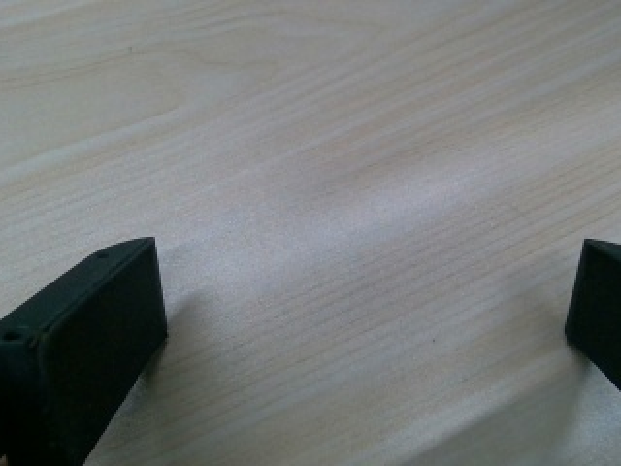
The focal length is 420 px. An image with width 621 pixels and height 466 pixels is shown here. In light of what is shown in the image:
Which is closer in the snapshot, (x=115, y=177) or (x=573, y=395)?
(x=573, y=395)

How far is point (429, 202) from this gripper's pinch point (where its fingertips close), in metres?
0.024

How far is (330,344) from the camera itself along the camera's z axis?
0.322 feet

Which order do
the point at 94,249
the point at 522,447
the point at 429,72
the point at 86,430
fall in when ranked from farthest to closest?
the point at 429,72, the point at 94,249, the point at 522,447, the point at 86,430

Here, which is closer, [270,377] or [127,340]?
[127,340]

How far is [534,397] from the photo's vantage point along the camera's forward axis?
92 millimetres

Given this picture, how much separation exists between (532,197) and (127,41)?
0.452 feet

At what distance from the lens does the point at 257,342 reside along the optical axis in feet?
0.325

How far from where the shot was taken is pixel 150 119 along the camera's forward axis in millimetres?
129

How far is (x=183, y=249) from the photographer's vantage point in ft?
0.361

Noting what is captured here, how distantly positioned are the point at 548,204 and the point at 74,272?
0.370ft

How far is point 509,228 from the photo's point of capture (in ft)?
0.359

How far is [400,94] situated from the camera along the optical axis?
13.0cm

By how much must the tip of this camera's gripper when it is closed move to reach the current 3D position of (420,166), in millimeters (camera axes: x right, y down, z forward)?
(17, -27, 6)

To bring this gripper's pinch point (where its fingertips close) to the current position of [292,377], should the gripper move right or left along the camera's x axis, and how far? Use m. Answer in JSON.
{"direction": "left", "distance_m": 0.018}

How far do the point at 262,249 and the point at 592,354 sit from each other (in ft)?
0.252

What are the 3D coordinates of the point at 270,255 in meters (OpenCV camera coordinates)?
(-0.010, 0.006, 0.108)

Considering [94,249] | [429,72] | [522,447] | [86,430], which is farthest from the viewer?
[429,72]

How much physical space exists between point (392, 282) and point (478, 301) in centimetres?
2.1

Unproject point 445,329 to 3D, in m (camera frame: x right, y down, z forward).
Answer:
(0.032, 0.023, 0.099)

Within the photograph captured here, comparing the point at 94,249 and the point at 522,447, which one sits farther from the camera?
the point at 94,249

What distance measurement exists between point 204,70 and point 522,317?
118 millimetres

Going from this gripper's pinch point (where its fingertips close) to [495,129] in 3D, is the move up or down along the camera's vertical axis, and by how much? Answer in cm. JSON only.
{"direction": "up", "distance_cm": 3.9}

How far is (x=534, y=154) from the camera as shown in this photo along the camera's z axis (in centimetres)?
11.9

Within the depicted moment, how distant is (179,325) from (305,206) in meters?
0.044

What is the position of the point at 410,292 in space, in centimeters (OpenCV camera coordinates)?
(2.5, 1.5, 10.3)

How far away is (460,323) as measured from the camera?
99 millimetres
